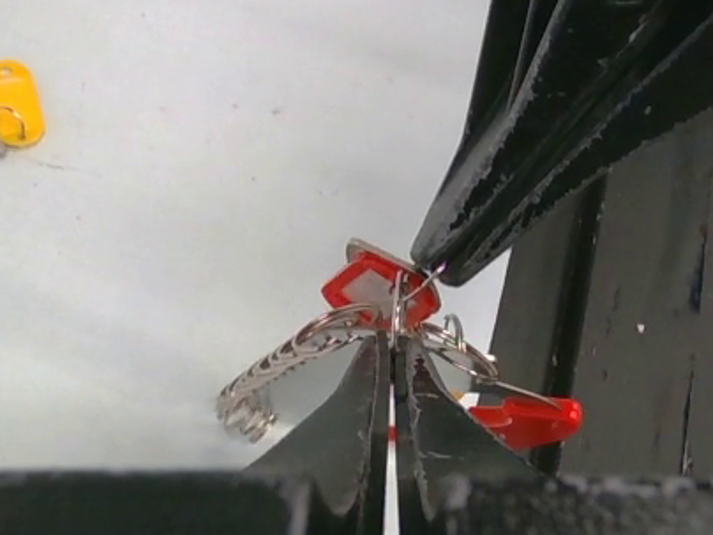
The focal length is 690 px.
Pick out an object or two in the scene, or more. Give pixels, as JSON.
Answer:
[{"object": "keyring", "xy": [380, 281]}]

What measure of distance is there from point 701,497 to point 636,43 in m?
0.090

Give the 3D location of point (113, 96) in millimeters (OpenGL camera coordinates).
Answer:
(-119, 85, -348)

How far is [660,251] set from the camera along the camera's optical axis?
0.356 metres

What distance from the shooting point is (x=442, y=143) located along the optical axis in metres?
0.364

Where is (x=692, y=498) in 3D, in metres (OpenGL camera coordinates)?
(0.017, -0.011, -0.033)

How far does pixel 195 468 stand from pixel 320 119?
7.13 inches

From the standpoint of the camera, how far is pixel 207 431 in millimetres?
298

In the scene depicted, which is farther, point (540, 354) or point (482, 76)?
point (540, 354)

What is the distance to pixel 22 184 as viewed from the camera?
1.070 ft

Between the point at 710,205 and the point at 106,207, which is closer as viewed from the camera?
the point at 106,207

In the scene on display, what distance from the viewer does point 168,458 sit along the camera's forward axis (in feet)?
0.961

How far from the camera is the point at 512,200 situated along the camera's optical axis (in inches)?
5.10

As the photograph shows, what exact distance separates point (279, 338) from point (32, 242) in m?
0.119

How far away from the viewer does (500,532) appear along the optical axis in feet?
0.107

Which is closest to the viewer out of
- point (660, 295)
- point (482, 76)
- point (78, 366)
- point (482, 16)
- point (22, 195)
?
point (482, 76)

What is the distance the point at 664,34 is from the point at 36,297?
0.927 feet

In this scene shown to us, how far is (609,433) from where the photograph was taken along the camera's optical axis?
319 mm
